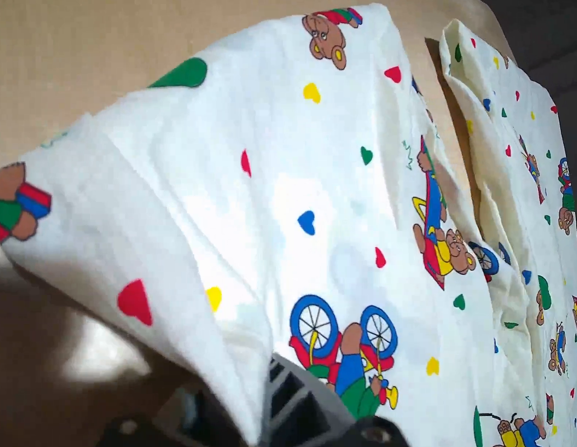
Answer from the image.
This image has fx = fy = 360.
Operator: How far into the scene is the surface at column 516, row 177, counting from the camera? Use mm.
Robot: 267mm.
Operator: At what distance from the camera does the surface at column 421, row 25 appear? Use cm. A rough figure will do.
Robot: 26cm.
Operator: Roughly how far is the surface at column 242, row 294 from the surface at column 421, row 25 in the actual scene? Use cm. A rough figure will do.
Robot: 25cm.
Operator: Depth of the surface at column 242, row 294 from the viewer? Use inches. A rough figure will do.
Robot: 4in.
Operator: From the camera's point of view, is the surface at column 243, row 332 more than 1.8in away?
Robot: Yes.
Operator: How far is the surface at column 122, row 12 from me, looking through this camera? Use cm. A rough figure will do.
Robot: 12cm.
